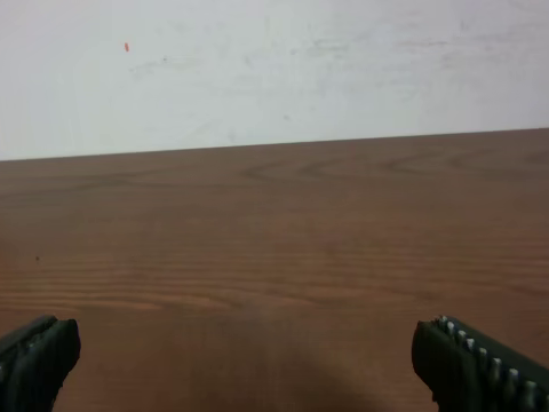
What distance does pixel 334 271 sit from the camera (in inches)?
13.92

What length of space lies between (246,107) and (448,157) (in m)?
0.31

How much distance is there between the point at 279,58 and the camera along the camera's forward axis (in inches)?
21.53

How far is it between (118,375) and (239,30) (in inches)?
18.14

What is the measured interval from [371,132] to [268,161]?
18.0cm

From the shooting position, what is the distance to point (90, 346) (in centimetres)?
28.9

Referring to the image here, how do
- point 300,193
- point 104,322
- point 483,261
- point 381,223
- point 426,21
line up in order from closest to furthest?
point 104,322 → point 483,261 → point 381,223 → point 300,193 → point 426,21

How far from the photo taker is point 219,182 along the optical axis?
0.51 meters

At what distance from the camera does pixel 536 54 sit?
1.833 ft

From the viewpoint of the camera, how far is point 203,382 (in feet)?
0.86

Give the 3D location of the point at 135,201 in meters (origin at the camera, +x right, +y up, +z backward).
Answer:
(-0.184, 0.005, -0.478)

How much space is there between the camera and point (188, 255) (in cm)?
38.2

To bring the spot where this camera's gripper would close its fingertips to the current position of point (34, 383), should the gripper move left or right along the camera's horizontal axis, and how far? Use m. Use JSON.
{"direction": "left", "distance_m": 0.042}

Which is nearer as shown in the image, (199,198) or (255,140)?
(199,198)

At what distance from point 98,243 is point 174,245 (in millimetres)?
90

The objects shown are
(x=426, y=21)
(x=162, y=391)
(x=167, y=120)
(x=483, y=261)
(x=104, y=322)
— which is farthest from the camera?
(x=167, y=120)

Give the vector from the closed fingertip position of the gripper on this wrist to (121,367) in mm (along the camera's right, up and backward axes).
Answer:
(-108, -89, -177)

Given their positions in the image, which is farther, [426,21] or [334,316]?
[426,21]

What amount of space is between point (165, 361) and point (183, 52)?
0.43 meters

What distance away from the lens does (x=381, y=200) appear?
0.46 metres

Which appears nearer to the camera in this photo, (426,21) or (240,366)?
(240,366)

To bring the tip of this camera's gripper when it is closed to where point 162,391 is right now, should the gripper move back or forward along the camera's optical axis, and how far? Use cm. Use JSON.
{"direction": "forward", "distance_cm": 16.1}

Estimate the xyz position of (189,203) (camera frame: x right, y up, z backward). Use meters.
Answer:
(-0.109, 0.004, -0.470)

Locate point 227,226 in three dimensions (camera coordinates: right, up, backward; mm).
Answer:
(-55, -23, -424)

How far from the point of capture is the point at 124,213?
455mm

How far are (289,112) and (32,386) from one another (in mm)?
553

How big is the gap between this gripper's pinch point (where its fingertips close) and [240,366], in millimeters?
197
